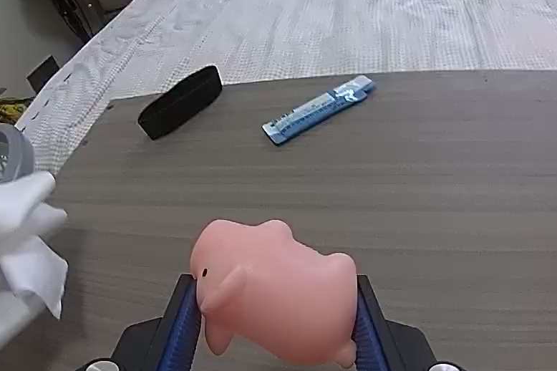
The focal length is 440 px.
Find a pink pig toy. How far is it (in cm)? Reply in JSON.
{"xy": [271, 290], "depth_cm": 10.0}
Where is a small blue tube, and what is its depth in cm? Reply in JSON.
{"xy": [355, 89], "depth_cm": 29.5}
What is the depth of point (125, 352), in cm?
8.5
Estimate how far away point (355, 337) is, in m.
0.104
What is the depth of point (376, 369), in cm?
8.3
